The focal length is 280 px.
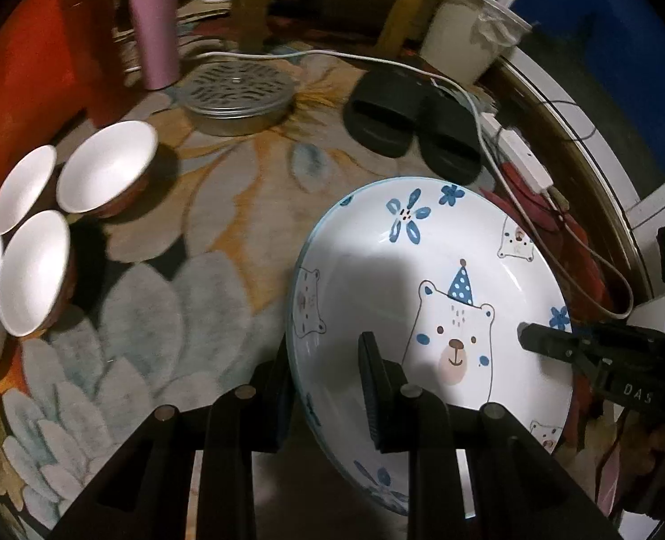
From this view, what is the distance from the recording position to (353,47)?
0.429 meters

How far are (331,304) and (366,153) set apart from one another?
235 mm

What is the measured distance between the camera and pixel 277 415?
0.074m

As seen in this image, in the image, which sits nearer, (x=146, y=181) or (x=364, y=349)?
(x=364, y=349)

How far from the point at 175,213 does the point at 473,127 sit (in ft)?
1.303

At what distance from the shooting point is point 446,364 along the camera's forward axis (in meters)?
0.139

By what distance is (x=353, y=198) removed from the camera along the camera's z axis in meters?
0.131

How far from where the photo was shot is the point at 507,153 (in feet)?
1.270

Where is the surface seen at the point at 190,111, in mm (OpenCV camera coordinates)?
(-153, -171, 233)

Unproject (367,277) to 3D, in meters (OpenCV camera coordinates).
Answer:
(0.018, 0.004, 0.144)

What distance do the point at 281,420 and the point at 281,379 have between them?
0.014 metres

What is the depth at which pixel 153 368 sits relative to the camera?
6.66 inches

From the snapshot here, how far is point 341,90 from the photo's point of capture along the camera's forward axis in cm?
34.8

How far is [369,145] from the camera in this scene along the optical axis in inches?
11.81

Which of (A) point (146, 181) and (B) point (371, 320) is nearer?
(B) point (371, 320)

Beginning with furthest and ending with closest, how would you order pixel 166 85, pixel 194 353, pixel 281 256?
pixel 166 85
pixel 281 256
pixel 194 353

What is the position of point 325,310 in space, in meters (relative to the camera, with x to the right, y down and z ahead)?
(-0.003, 0.019, 0.125)

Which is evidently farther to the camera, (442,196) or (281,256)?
(281,256)

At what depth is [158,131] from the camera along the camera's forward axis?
0.818ft

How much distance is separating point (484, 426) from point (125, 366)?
0.766 feet

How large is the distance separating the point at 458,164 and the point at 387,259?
256 millimetres

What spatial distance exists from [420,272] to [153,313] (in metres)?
0.199

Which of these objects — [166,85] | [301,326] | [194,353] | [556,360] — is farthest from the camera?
[166,85]
